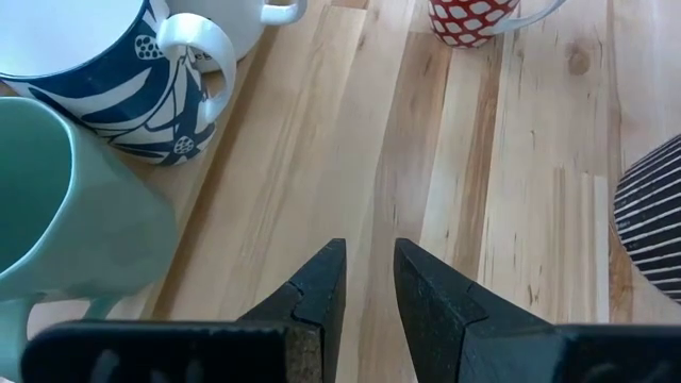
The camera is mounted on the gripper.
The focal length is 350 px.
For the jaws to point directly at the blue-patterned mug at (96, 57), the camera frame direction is up.
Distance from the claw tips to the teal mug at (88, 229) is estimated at 12.2 centimetres.
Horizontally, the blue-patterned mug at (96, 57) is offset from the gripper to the left.
